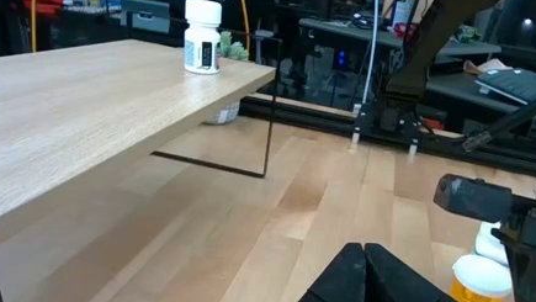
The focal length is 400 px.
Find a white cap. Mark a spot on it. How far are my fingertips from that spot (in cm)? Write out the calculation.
Where the fingertips would meet: at (364, 263), depth: about 11.0 cm
White cap: at (202, 10), depth: about 39.8 cm
Forward = object depth - fingertip depth = 39.8 - 11.0 = 28.8 cm
Right of the fingertips: about -13.5 cm
Down from the fingertips: about -20.3 cm
Straight-line distance = sqrt(forward^2 + right^2 + down^2) = sqrt(28.8^2 + (-13.5)^2 + (-20.3)^2) = 37.7 cm
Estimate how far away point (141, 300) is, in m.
0.34
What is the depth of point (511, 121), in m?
0.73
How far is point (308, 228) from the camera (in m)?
0.47
